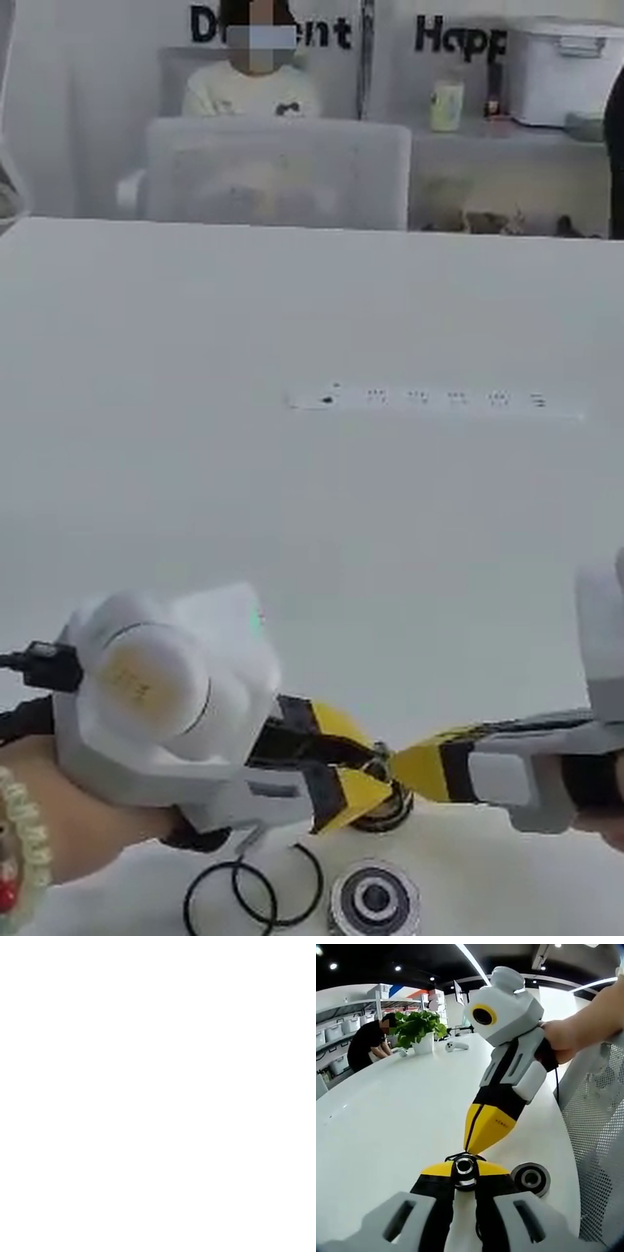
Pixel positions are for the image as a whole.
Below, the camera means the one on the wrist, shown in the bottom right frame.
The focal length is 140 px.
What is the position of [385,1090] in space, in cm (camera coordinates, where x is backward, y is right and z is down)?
(-36.1, -26.0, -2.4)

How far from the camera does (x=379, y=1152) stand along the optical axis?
6.35 inches

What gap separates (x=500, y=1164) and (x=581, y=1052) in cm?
26.3

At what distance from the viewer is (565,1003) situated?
3.392 meters

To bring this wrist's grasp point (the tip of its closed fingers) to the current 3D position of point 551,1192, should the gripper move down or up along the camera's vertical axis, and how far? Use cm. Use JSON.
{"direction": "down", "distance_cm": 3.7}

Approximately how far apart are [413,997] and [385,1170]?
465.5 cm

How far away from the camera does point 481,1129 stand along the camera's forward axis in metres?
0.122

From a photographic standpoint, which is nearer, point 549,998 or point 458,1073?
point 458,1073

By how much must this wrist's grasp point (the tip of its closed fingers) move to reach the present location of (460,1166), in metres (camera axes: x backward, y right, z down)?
(-0.011, -0.013, 0.010)

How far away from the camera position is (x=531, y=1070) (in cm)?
10.9

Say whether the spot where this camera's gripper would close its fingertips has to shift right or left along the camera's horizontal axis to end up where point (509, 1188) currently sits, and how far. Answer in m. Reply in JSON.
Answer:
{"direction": "right", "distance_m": 0.020}

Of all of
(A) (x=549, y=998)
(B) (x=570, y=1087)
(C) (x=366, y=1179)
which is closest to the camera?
(C) (x=366, y=1179)

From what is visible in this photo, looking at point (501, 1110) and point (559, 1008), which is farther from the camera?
point (559, 1008)

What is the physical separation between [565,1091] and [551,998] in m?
5.992

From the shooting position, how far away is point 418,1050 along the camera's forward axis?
30.00 inches

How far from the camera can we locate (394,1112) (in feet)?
0.830

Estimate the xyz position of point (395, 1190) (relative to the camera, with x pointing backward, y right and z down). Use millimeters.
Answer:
(-112, -87, 107)

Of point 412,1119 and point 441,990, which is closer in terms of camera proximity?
point 412,1119

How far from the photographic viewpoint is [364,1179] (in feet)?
0.386

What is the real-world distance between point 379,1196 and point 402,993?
14.573ft

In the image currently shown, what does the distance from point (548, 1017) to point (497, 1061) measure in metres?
5.857

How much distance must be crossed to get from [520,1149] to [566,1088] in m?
0.182

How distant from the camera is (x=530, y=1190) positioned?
0.091 metres

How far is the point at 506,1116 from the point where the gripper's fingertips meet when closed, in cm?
5.4

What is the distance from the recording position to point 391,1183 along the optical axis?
11.9 cm

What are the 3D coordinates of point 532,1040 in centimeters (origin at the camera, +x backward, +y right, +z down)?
(-11.5, 6.2, -5.7)

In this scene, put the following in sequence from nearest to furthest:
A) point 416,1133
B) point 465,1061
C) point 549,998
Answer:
point 416,1133
point 465,1061
point 549,998
